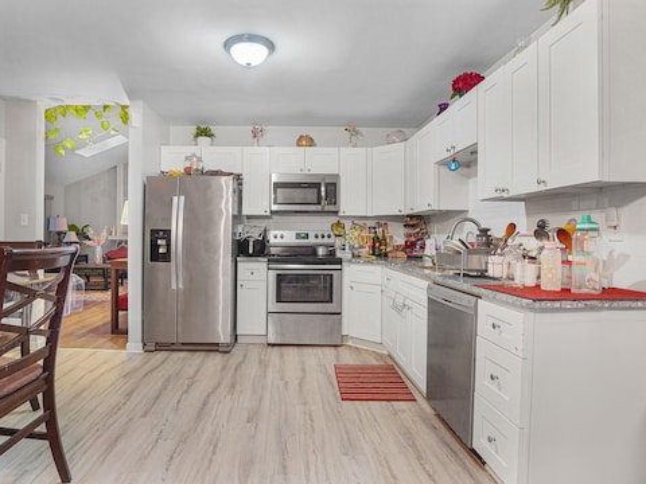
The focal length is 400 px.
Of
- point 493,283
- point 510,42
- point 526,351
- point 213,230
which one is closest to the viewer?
point 526,351

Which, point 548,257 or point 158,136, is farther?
point 158,136

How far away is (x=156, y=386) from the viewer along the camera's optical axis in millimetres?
2839

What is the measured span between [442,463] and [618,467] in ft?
2.30

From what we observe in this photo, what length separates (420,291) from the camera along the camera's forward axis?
281cm

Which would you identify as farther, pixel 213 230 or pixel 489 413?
pixel 213 230

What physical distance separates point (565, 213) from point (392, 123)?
2.60 metres

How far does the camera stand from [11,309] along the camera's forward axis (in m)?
1.27

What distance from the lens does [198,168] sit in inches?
157

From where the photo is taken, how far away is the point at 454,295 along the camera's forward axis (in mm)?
2247

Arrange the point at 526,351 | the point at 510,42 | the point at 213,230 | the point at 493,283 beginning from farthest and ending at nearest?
the point at 213,230 > the point at 510,42 > the point at 493,283 > the point at 526,351

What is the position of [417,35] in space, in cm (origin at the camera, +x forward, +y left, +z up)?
(264, -61, 133)

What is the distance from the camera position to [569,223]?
2.20 metres

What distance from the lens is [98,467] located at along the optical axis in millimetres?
1816

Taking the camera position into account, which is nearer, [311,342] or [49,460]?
[49,460]

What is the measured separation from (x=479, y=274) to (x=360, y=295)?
1.53m

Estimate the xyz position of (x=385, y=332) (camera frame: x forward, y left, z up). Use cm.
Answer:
(368, -56, -83)

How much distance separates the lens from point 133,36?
256 centimetres

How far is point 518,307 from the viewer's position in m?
1.73

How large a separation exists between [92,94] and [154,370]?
262cm

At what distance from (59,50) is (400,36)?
240cm

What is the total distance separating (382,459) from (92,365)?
2554 millimetres

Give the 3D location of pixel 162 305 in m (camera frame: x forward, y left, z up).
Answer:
(3.69, 1.54, -0.61)
